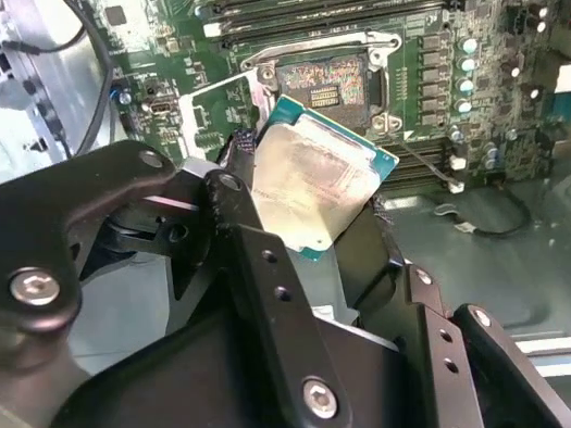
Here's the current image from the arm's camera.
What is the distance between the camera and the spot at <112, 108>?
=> 305 mm.
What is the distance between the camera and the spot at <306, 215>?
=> 151 mm.
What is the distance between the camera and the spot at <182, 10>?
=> 260 mm.
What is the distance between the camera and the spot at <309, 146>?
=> 135 mm.
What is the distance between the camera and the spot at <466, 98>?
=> 293 mm.
